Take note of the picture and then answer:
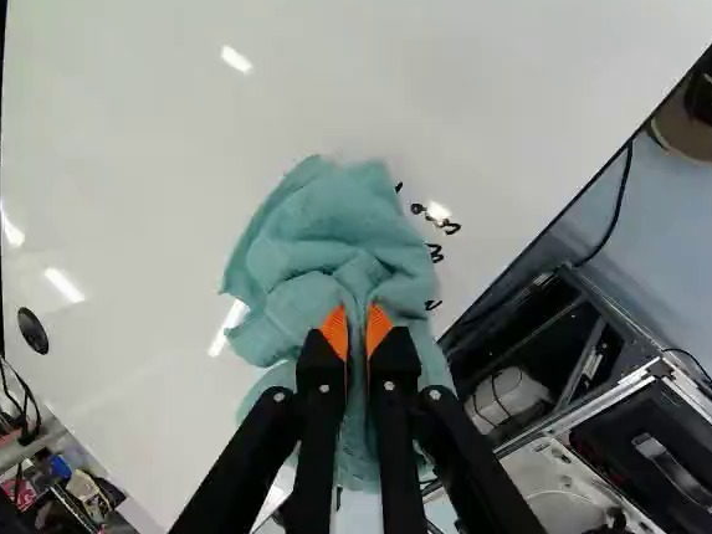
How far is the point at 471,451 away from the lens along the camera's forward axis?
0.327 ft

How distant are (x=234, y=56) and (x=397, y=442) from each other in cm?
28.9

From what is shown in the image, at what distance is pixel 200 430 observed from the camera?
1.308 ft

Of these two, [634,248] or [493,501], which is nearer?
[493,501]

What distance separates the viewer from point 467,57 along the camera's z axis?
0.608 ft

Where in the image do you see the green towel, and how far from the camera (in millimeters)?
[329, 236], 217 millimeters

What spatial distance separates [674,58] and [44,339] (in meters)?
0.822

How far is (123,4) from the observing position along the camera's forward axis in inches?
10.15

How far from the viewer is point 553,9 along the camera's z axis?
0.540 feet

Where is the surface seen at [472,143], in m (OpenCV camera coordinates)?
(0.077, -0.082, 0.197)

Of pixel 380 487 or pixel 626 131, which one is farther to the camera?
pixel 626 131

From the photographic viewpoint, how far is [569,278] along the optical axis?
736mm

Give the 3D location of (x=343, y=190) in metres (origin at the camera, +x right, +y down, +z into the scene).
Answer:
(-0.009, -0.053, 0.208)

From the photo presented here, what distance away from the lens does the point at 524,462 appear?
1.523ft

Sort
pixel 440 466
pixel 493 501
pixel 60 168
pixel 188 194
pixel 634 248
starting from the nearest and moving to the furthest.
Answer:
pixel 493 501 < pixel 440 466 < pixel 188 194 < pixel 60 168 < pixel 634 248

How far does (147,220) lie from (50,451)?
70.1 cm

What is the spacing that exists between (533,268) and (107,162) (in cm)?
100.6

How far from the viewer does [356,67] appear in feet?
0.685
